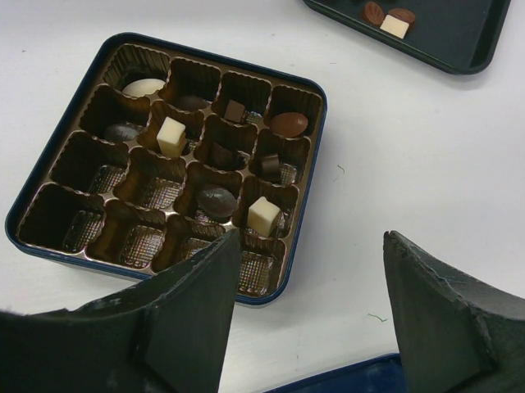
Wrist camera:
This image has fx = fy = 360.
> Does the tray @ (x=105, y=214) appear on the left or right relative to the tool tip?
Relative to my fingers, the tray @ (x=105, y=214) is on my left.
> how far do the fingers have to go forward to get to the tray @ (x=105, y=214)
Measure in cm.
Along the gripper's pointing direction, the tray @ (x=105, y=214) lies ahead of the fingertips by 6.4 cm.
